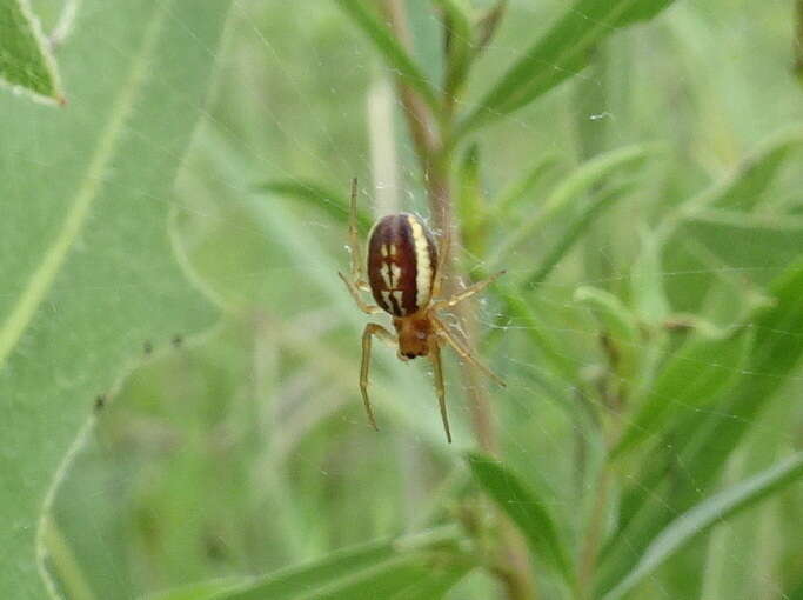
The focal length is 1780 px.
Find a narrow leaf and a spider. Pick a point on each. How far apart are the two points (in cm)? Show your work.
Narrow leaf: pixel (570, 195), depth ≈ 10.0 cm
Spider: pixel (406, 294), depth ≈ 11.5 cm
Difference in the image plane ≈ 1.1 cm
Depth difference = 11.5 - 10.0 = 1.5 cm
Distance = sqrt(difference in the image plane^2 + depth difference^2) = sqrt(1.1^2 + 1.5^2) = 1.9 cm
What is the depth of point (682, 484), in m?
0.101
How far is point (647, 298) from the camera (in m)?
0.099
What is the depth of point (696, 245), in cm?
10.8
